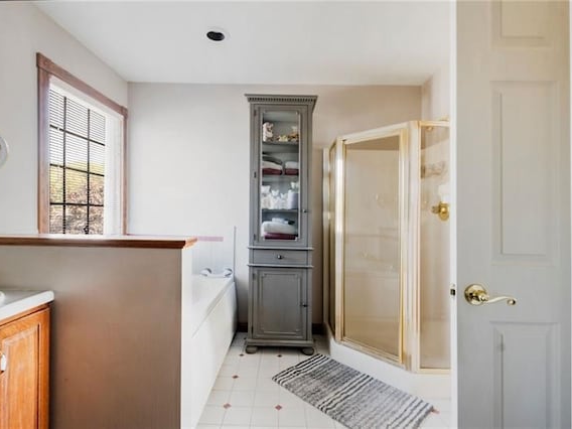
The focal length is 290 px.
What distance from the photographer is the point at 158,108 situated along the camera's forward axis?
286 cm

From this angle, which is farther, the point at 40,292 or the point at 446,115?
the point at 446,115

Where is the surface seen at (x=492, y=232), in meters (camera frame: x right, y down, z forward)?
(0.72, 0.06, 1.04)

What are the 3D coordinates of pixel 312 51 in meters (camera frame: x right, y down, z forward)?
(0.21, -1.27, 2.31)

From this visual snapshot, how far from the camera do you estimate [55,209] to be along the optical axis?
2.07m

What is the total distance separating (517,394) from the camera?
3.44 feet

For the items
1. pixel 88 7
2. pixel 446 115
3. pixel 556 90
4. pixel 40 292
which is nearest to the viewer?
pixel 556 90

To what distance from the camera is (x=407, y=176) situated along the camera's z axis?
211 cm

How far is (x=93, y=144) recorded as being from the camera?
2494mm

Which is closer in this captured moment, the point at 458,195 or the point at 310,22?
the point at 458,195

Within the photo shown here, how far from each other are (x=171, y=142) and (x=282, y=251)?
1552 millimetres

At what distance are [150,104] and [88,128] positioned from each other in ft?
2.15

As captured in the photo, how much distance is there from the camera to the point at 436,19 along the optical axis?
1.95 metres

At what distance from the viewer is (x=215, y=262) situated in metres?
2.88

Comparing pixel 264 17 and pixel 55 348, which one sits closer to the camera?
pixel 55 348

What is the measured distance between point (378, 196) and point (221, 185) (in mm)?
1475

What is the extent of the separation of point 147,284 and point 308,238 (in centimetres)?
141

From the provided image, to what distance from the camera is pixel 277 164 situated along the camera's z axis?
2544 millimetres

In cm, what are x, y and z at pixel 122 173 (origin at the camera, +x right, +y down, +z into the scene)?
(-157, -39, 278)

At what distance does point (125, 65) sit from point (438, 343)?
11.0 ft

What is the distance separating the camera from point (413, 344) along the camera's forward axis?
204 cm

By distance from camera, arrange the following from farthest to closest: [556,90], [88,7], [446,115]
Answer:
[446,115] > [88,7] > [556,90]

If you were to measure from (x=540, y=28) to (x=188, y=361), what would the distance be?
1949 mm
